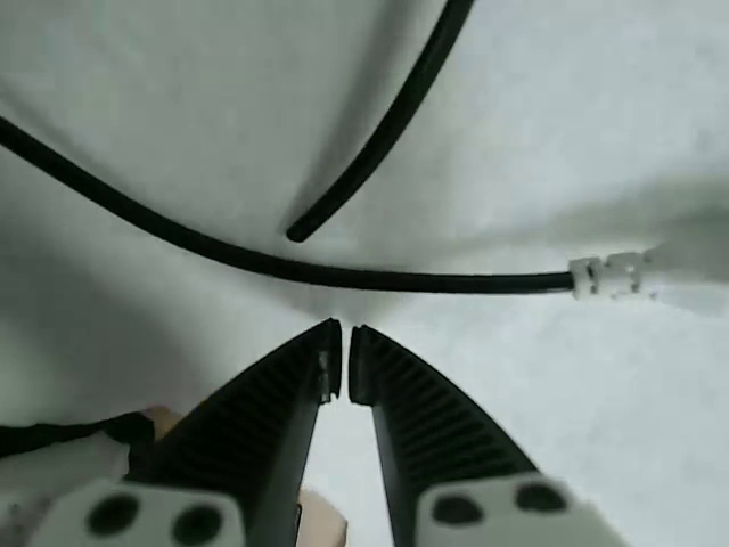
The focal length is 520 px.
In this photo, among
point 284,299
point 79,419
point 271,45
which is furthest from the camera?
point 79,419

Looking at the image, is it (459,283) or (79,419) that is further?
(79,419)

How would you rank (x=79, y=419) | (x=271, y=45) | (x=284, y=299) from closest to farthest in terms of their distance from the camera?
(x=271, y=45) → (x=284, y=299) → (x=79, y=419)

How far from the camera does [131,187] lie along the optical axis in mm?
113

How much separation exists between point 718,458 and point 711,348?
4.0 cm

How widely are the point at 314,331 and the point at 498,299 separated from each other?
4.3 centimetres

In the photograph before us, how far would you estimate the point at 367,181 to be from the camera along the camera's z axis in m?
0.110

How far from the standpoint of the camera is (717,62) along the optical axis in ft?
0.315

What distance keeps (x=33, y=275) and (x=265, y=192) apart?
0.062 metres

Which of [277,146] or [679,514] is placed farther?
[679,514]

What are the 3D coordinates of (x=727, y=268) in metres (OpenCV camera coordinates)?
(0.081, 0.000, 0.114)

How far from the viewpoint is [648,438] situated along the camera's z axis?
0.456ft

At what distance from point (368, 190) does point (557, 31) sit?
0.046 meters

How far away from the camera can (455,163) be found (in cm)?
10.7

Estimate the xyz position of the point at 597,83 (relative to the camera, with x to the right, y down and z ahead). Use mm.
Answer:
(45, -35, 99)

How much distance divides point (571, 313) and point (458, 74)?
0.062m

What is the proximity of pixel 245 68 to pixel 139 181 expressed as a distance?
1.35 inches

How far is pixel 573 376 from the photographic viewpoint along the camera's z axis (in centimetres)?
13.1

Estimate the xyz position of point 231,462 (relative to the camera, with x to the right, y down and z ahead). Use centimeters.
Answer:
(-2.1, 3.2, 8.5)

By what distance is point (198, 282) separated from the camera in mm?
123

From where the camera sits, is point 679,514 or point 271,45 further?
point 679,514

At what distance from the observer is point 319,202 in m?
0.111

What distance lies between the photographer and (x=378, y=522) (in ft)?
0.522
